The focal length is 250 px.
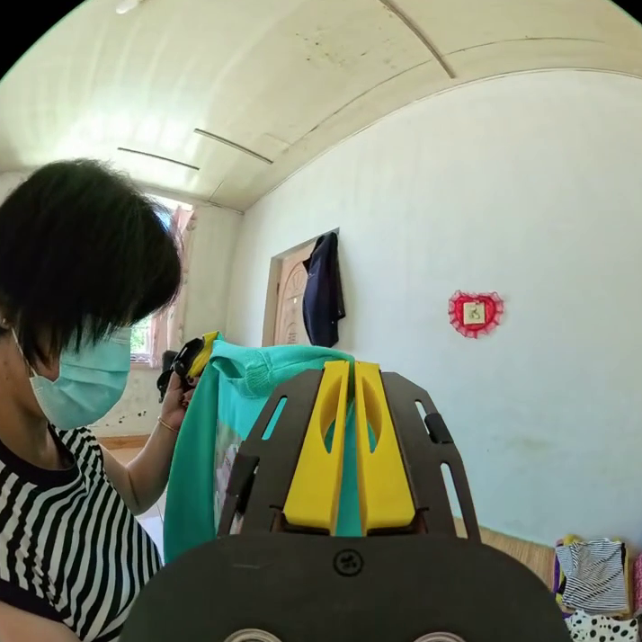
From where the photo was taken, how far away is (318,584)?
0.032 metres

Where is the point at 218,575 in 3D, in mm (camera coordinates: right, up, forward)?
(-25, -52, 33)

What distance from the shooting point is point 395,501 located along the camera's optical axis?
53mm

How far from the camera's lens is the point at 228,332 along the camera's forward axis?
12.190 ft

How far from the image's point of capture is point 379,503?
2.11 inches

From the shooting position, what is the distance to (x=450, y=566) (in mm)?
32

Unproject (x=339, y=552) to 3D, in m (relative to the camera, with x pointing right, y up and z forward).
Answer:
(0.003, -0.049, 0.039)

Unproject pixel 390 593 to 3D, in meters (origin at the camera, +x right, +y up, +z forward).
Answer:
(0.012, -0.053, 0.029)

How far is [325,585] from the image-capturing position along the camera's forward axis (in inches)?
1.25

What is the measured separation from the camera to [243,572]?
3.4 centimetres

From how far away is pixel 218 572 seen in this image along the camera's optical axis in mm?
34

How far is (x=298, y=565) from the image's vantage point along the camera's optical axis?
3.6cm
